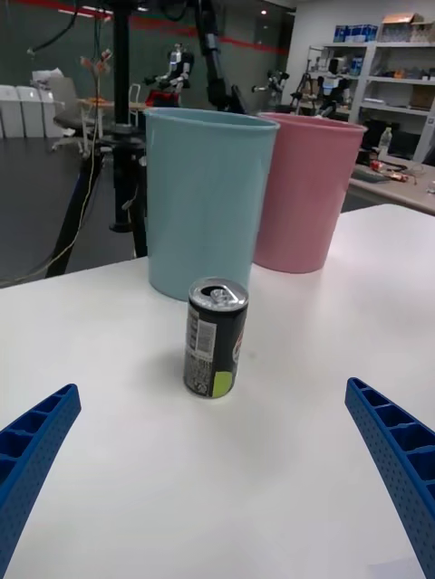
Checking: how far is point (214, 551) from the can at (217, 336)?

Approximately 0.147 m.

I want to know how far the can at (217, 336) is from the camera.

Somewhere near 0.299 m.

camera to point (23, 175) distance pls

About 4.111 m from the camera.

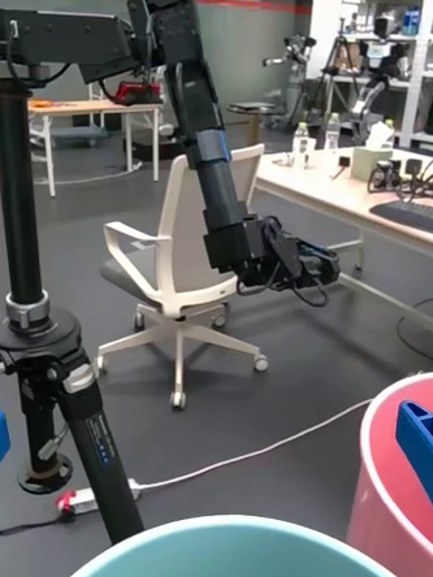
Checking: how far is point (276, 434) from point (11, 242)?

Approximately 1.478 m.

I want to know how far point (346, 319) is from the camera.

Somewhere near 2.589 m.

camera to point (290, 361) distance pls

About 2.227 m from the camera.

